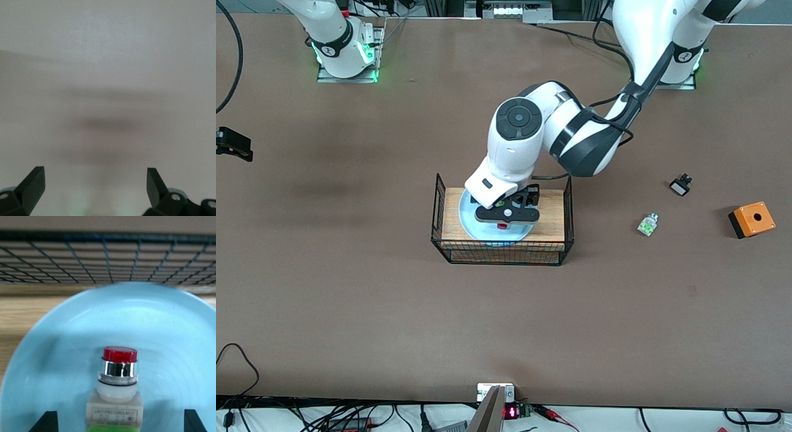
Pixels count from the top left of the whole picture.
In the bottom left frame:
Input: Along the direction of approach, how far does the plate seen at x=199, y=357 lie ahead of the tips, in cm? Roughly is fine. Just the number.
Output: 2
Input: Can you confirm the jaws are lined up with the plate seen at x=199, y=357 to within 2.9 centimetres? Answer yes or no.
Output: No
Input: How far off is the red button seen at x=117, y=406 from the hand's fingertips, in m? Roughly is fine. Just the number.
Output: 0.02
